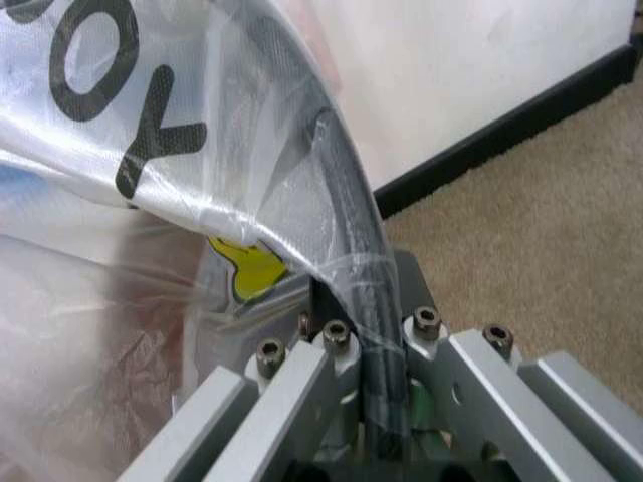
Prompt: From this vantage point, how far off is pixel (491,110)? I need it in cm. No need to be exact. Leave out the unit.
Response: 47

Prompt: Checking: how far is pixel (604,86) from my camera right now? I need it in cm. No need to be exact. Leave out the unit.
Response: 47

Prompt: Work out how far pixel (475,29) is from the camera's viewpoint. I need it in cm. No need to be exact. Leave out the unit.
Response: 41

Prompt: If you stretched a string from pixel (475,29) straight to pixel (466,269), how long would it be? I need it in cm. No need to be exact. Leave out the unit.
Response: 23

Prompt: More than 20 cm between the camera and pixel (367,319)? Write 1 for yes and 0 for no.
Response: 0

